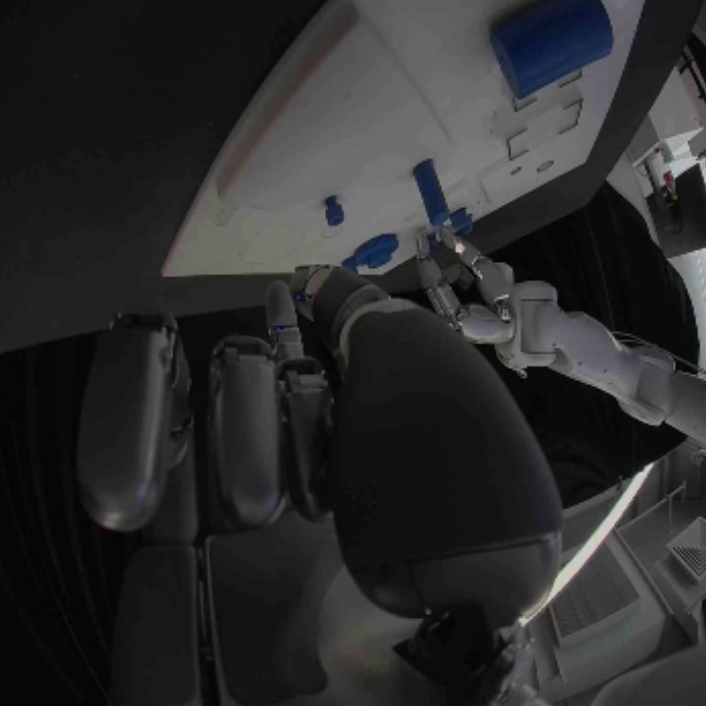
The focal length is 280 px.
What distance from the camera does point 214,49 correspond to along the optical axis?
73mm

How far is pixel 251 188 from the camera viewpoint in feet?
0.433

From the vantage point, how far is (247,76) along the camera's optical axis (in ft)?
0.300

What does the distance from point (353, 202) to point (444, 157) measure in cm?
7.6

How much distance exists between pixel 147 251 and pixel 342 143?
15.6 centimetres

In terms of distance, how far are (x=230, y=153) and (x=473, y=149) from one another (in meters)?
0.196

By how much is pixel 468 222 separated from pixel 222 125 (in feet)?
0.967

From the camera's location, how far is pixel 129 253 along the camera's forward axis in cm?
15.4

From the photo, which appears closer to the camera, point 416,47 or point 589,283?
point 416,47

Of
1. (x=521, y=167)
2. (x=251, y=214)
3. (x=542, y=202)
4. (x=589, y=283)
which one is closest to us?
(x=251, y=214)

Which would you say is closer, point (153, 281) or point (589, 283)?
point (153, 281)

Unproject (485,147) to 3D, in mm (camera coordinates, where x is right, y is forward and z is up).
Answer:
(119, 200, 145)

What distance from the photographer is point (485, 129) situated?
0.577 feet

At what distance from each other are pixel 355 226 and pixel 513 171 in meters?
0.184

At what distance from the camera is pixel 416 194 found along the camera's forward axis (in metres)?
0.232

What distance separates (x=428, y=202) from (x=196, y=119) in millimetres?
152

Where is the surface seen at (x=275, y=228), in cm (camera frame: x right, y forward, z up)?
(-6.4, 21.3, 8.3)

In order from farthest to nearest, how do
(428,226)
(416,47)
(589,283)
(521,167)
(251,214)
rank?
(589,283)
(428,226)
(521,167)
(251,214)
(416,47)

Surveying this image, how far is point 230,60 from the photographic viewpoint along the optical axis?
0.265 ft

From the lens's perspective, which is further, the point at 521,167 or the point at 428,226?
the point at 428,226

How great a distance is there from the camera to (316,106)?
0.101 metres

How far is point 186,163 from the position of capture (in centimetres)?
11.9

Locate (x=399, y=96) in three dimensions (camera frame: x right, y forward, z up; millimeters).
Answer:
(24, 111, 102)
